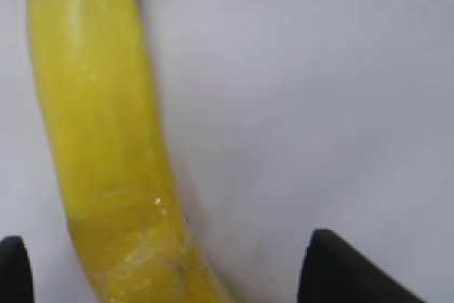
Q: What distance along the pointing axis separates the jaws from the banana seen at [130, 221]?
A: 1.6 centimetres from the fingertips.
